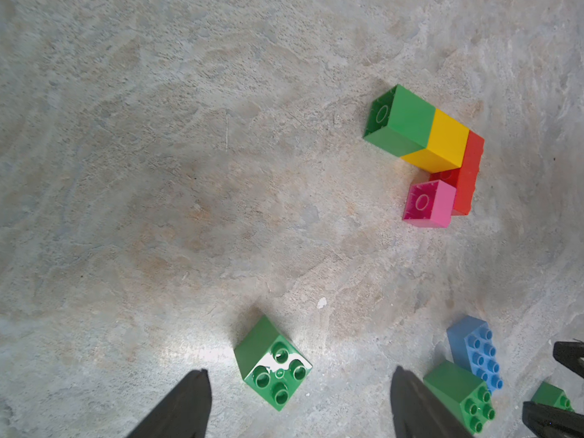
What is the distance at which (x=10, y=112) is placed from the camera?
0.150m

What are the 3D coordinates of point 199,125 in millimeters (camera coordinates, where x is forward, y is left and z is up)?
(180, 59, 56)

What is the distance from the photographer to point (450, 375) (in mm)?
232

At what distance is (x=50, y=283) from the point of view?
15.4cm

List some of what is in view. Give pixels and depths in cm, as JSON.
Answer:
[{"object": "green brick", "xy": [275, 367], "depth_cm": 15.9}]

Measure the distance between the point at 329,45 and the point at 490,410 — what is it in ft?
0.985

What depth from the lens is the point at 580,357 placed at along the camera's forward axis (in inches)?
8.32

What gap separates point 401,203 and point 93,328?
22.9 centimetres

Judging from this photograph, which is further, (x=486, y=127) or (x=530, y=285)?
(x=530, y=285)

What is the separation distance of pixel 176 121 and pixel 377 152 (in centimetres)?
15.0

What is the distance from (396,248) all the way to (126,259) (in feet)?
0.644

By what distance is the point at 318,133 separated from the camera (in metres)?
0.207

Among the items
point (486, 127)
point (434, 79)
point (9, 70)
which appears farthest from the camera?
point (486, 127)

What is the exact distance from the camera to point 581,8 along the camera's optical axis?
321 millimetres

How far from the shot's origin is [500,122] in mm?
274

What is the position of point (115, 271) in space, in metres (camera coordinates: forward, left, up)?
(0.164, 0.102, -0.029)

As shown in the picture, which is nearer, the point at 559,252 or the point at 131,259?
the point at 131,259

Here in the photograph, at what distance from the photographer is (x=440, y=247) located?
247mm
